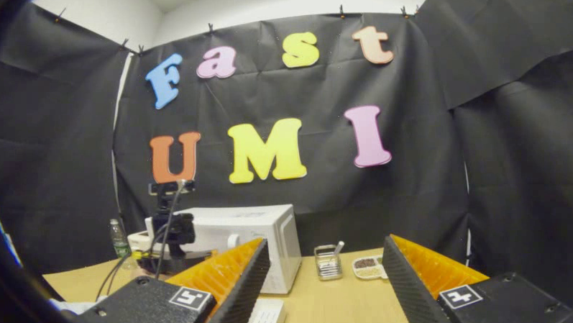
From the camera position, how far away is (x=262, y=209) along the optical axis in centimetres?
77.9

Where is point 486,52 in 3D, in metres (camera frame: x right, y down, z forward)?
(0.721, -0.453, 0.506)

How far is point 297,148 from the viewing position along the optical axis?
1.00 metres

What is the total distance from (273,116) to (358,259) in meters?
0.77

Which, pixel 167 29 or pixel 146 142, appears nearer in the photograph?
pixel 146 142

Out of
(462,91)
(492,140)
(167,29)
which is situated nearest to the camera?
(492,140)

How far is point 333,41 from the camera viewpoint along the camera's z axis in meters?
1.01

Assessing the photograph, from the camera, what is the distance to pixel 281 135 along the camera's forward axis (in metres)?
1.02

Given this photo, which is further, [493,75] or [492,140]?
[492,140]

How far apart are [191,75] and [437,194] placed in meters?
1.38

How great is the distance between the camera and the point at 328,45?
3.312 feet

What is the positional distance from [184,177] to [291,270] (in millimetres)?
718

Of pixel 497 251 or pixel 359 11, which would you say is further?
pixel 359 11

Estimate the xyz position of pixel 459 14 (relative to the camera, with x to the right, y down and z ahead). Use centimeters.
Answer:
(71.3, -71.3, 56.4)

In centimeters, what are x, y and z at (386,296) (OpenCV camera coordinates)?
(23.5, 39.3, 44.7)

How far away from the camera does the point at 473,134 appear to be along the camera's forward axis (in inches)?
27.11

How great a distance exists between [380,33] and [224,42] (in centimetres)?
86.2

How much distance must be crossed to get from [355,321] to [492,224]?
680 millimetres

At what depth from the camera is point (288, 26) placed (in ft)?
3.47

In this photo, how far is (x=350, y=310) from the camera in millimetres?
419

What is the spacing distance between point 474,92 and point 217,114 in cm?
116.3

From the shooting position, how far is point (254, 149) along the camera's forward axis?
1039 mm

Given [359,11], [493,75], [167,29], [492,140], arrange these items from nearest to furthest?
[493,75] < [492,140] < [359,11] < [167,29]
